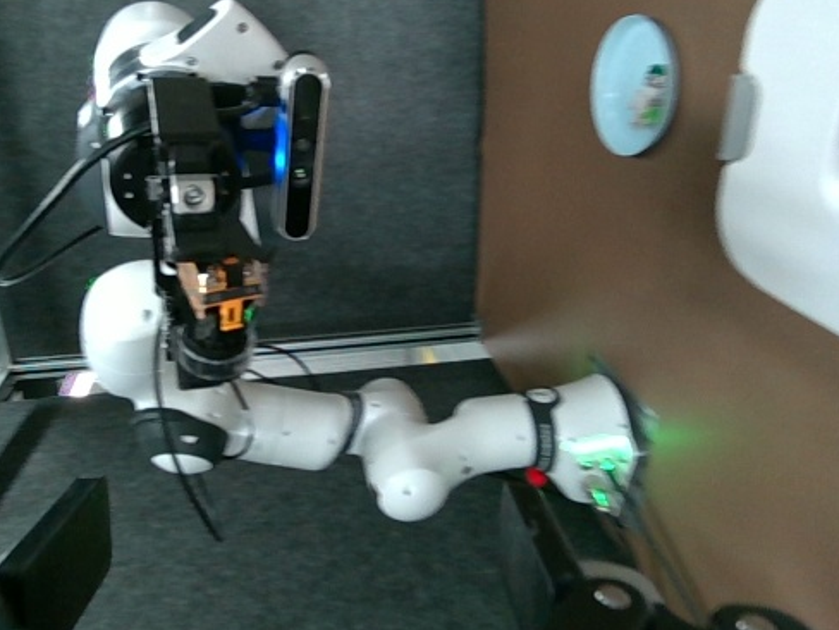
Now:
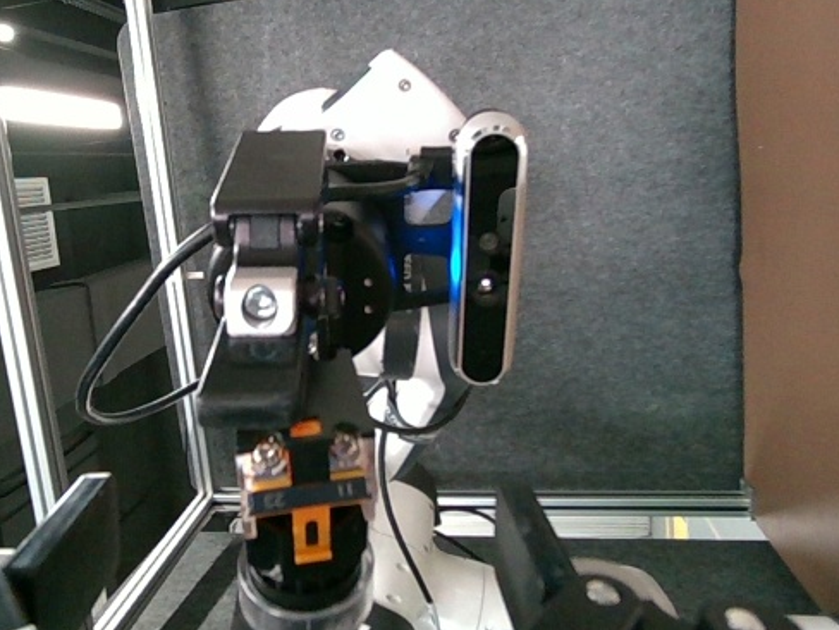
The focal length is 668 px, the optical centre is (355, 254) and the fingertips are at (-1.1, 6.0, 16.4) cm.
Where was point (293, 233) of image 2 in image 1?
[206, 152]
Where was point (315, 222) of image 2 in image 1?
[219, 146]
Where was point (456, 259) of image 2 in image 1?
[281, 156]
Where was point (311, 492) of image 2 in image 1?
[234, 292]
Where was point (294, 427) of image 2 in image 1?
[225, 260]
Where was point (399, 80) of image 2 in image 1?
[238, 23]
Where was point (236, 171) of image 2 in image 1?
[161, 110]
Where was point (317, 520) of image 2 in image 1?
[234, 307]
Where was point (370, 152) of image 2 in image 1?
[217, 76]
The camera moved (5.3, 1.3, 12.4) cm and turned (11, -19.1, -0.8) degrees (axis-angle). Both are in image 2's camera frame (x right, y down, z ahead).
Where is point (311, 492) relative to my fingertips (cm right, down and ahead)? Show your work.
Same point in image 1: (234, 292)
Lens distortion: small
With the camera's turn undone = (234, 292) rotated by (-11, 19.1, 0.8) degrees = (458, 424)
Parallax in x = 458 - 311 = 147 px
Pixels from centre = 458 - 355 = 103 px
Depth = (focal length · move right - pixels from centre · move ahead) / parallax = (668 · 5.3 - 103 · 12.4) / 147 = (3540.4 - 1277.2) / 147 = 2263.2 / 147 = 15.4 cm
Right of the camera = (x - centre x) · depth / focal length = (311 - 355) · 15.4 / 668 = -1.0 cm
Down from the camera = (y - centre y) · depth / focal length = (492 - 254) · 15.4 / 668 = 5.5 cm
From the fingertips = (right, down, depth) - fingertips = (-1.0, 5.5, 15.4) - (-1.1, 6.0, 16.4) = (0.1, -0.5, -1.0) cm
Between the fingers? yes
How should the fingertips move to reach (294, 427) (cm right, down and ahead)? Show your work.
Same point in image 1: (225, 260)
Lens distortion: small
With the camera's turn undone = (225, 260) rotated by (-11, 19.1, 0.8) degrees = (449, 390)
Parallax in x = 449 - 294 = 155 px
Pixels from centre = 449 - 355 = 94 px
Depth = (focal length · move right - pixels from centre · move ahead) / parallax = (668 · 5.3 - 94 · 12.4) / 155 = (3540.4 - 1165.6) / 155 = 2374.8 / 155 = 15.3 cm
Right of the camera = (x - centre x) · depth / focal length = (294 - 355) · 15.3 / 668 = -1.4 cm
Down from the camera = (y - centre y) · depth / focal length = (427 - 254) · 15.3 / 668 = 4.0 cm
From the fingertips = (right, down, depth) - fingertips = (-1.4, 4.0, 15.3) - (-1.1, 6.0, 16.4) = (-0.3, -2.0, -1.1) cm
Between the fingers? no
